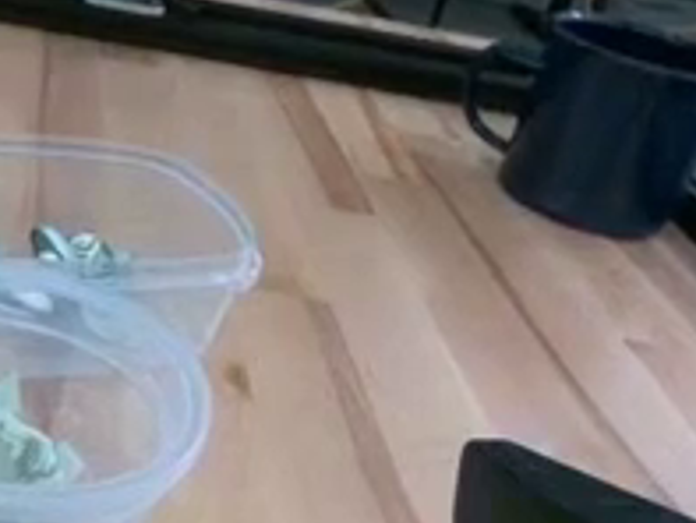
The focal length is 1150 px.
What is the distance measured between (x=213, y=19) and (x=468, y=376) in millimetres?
361

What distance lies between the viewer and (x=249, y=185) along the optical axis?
569 mm

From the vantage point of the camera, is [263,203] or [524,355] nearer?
[524,355]

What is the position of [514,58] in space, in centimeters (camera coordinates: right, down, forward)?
(10.0, -13.1, 80.6)

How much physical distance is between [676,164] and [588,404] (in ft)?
0.676

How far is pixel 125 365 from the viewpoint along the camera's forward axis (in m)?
0.338

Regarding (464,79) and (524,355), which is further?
(464,79)

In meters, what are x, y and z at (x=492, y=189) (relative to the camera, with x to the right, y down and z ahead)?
(0.072, -0.038, 0.658)

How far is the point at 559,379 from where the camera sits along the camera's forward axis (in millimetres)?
484

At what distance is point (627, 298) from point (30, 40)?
0.354m

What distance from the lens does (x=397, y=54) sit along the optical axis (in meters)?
0.782

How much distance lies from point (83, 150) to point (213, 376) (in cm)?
18.3

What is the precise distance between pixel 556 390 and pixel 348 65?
13.48 inches

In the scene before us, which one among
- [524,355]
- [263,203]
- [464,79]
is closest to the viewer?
[524,355]

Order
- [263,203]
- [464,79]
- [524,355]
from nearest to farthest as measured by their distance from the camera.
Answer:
[524,355] < [263,203] < [464,79]

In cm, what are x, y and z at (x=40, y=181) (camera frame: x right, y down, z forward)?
(-13.7, -3.6, 50.5)

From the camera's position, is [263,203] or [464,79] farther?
[464,79]

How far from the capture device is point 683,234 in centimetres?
67.7

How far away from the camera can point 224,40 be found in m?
0.730

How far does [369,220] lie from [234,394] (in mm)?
188

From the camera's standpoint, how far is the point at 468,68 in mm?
794

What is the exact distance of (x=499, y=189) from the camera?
66.1 centimetres

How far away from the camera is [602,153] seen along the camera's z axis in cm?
62.8
